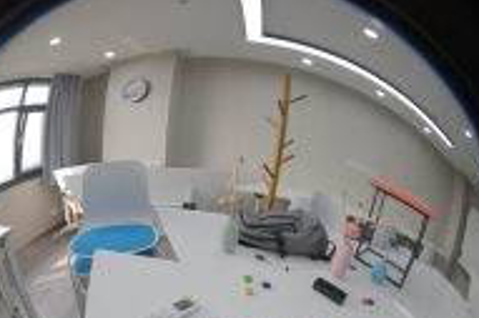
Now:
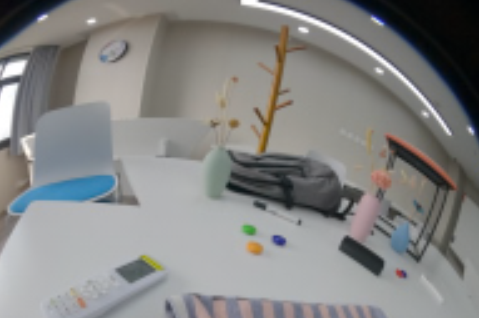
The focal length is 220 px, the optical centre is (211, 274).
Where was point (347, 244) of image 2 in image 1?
[319, 283]
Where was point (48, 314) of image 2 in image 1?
out of view
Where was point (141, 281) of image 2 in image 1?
[187, 310]
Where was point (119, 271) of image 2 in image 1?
[174, 305]
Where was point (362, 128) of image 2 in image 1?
[368, 157]
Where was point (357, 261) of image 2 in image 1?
[325, 295]
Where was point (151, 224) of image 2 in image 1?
[188, 275]
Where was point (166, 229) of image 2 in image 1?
[197, 279]
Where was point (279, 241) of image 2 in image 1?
[266, 286]
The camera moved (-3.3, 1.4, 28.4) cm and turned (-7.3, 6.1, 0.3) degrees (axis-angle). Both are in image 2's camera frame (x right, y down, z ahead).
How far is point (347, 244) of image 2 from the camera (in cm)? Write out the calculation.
Same point in image 1: (319, 283)
Lens distortion: too large to triangulate
Depth ≈ 45.1 cm
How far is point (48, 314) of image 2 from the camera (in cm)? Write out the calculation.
Same point in image 1: out of view, so can't triangulate
Depth ≈ 17.9 cm
